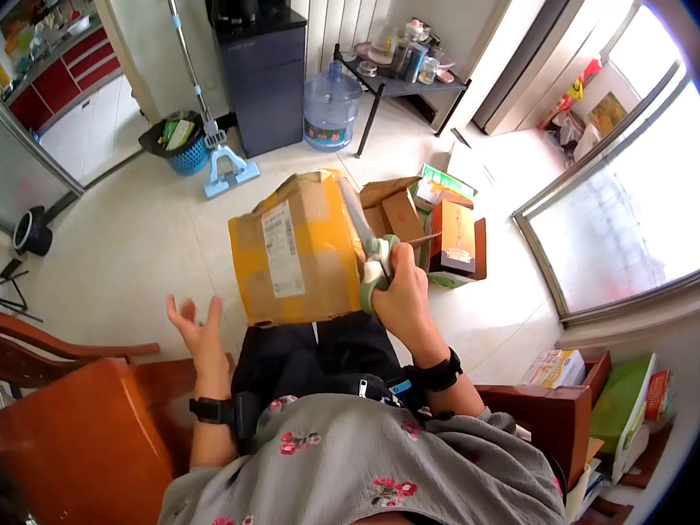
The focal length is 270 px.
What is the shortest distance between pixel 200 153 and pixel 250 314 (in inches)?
41.42

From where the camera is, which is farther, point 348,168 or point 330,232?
point 348,168

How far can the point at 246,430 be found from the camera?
300 mm

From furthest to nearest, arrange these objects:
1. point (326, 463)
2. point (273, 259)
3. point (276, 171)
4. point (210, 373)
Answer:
point (276, 171)
point (273, 259)
point (210, 373)
point (326, 463)

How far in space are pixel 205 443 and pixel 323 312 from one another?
24.6cm

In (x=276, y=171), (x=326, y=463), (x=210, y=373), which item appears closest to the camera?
(x=326, y=463)

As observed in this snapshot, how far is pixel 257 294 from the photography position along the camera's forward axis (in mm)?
408

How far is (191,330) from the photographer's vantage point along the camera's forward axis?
12.38 inches

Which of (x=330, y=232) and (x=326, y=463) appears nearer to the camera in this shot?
(x=326, y=463)

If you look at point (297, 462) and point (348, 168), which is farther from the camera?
point (348, 168)

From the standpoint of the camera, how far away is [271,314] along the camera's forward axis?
1.314 feet

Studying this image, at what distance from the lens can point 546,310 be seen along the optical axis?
1.277 metres

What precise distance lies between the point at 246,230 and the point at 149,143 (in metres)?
1.041

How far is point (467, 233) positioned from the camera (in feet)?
3.385

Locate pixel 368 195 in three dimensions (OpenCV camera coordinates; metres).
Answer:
(0.077, -0.267, 1.057)

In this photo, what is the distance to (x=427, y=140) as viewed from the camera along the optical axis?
1444mm

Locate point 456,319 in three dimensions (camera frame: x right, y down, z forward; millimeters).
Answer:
(499, 264, 1168)

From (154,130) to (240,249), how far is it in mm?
1148

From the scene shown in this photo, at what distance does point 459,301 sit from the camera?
1201 mm

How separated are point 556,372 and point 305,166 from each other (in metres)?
1.631

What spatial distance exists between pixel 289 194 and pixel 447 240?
0.806 m

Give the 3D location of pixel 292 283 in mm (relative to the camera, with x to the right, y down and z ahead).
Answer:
(-76, 28, 355)

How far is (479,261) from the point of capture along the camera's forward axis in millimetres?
1020
